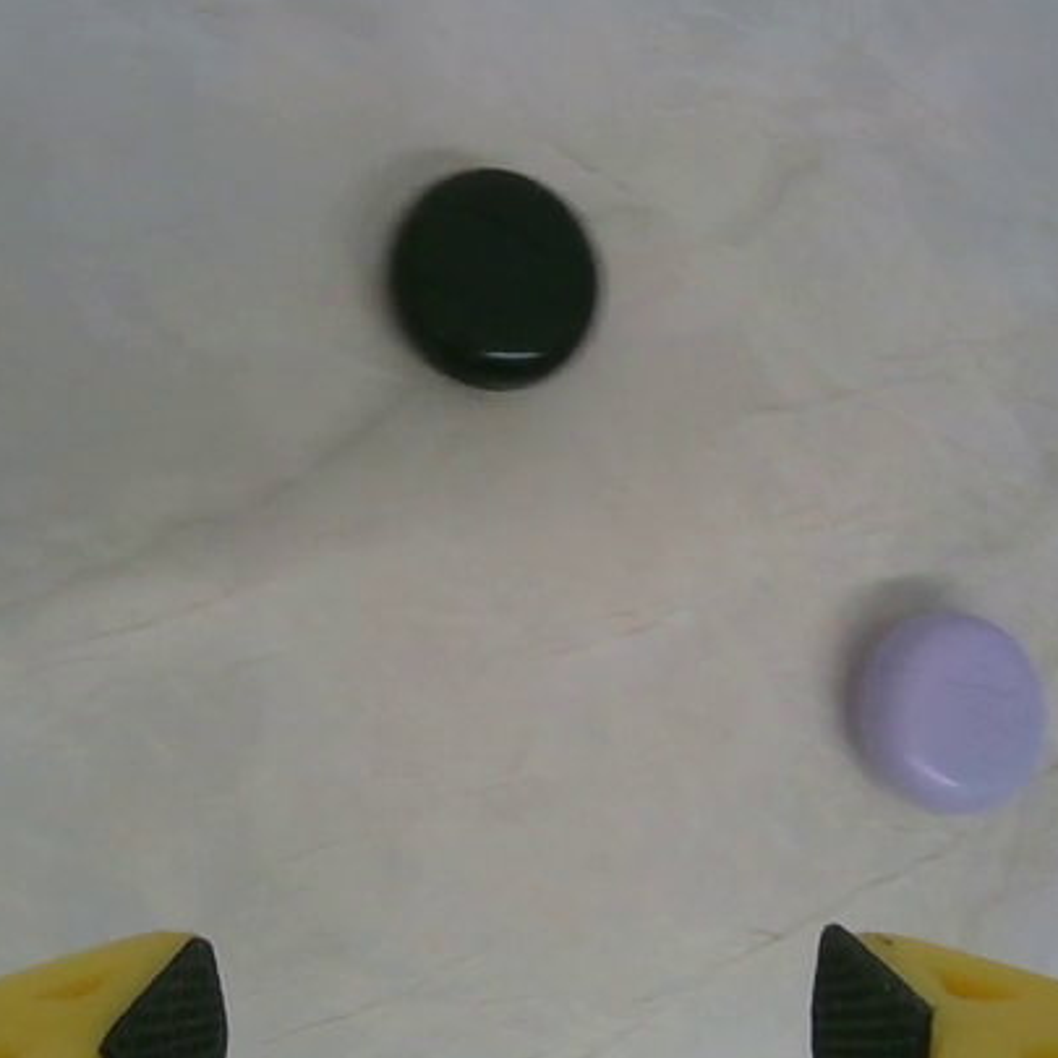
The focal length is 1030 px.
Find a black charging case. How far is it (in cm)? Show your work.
Location: (495, 278)
Endpoints: (414, 201), (569, 356)
Size in the image = √((569 − 414)² + (356 − 201)²) = 219 px
Physical size ≈ 4.7 cm
Depth = focal length × physical size ÷ size in the image = 1030 × 4.7 ÷ 219 = 22.1 cm
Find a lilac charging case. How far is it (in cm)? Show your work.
Location: (949, 711)
Endpoints: (945, 609), (945, 811)
Size in the image = 811 − 609 = 202 px
Physical size ≈ 4.9 cm
Depth = focal length × physical size ÷ size in the image = 1030 × 4.9 ÷ 202 = 25.0 cm
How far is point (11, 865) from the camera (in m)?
0.197
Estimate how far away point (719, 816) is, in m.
0.242
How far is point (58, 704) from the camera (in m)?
0.203
